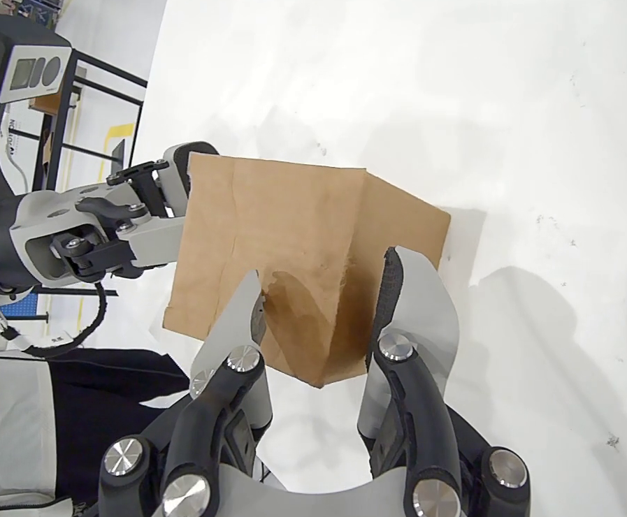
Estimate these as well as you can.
The range from the camera to point (570,307) is 13.0 centimetres.
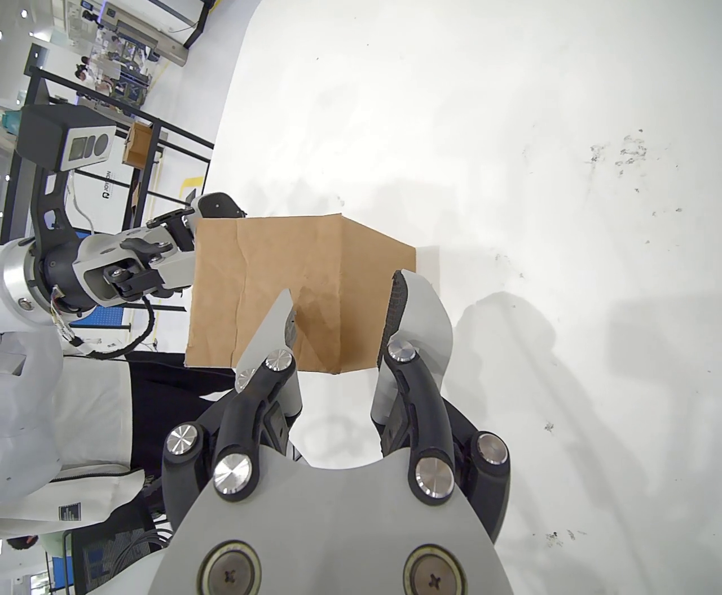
The range from the camera to point (469,195) is 17.0 centimetres.
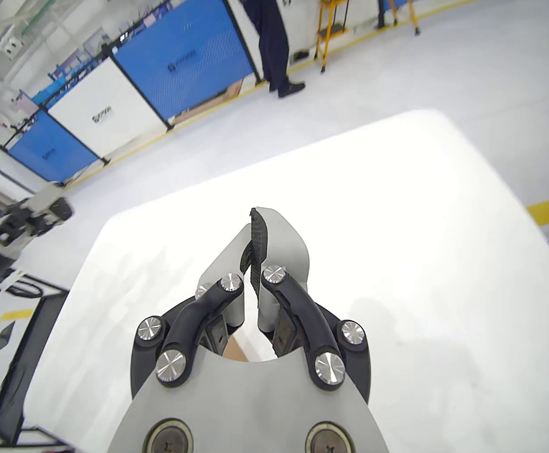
The range from the camera to point (456,353) is 22.9 centimetres.
